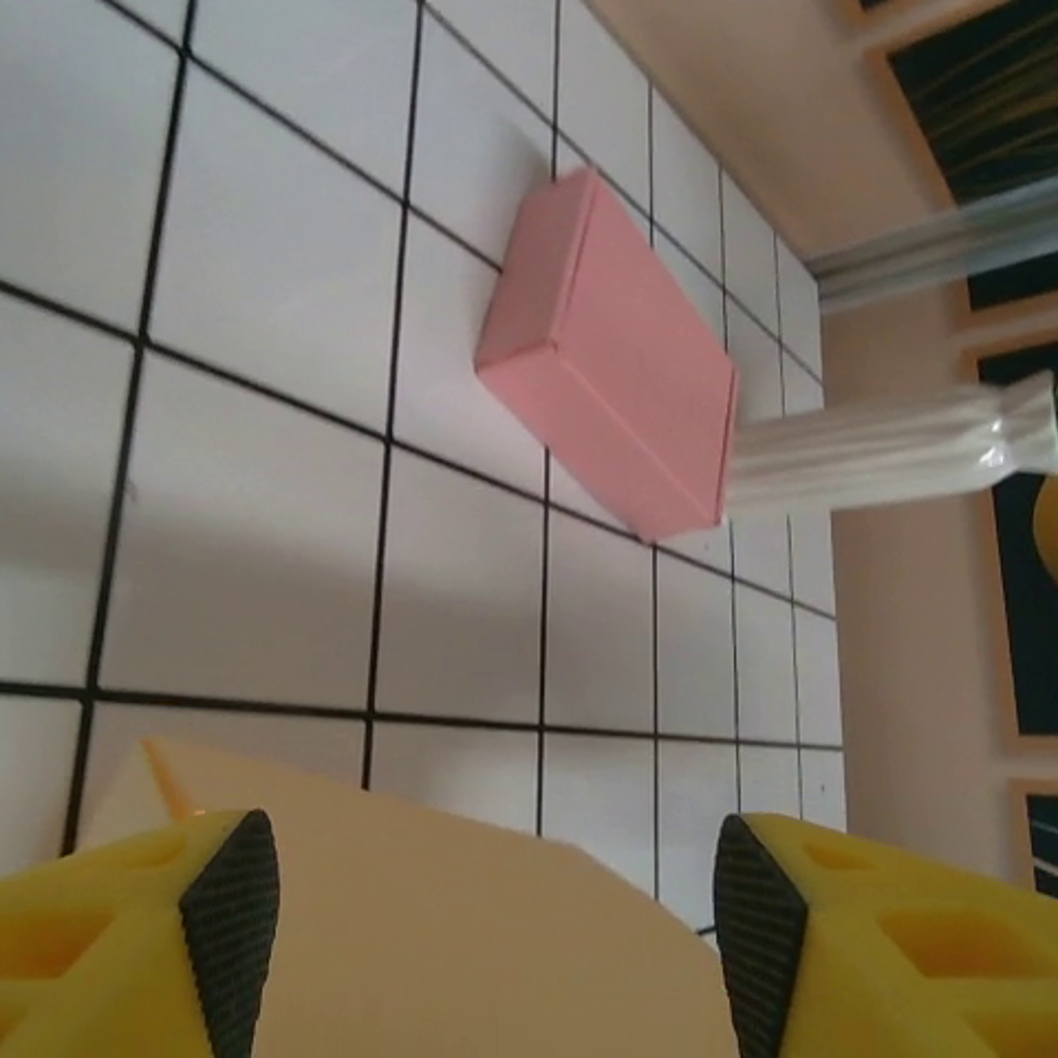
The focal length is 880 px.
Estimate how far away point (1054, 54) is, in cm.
56.3
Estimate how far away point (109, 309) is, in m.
0.244
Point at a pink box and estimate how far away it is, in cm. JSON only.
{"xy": [598, 351], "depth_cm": 36.9}
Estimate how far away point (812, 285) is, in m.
0.751
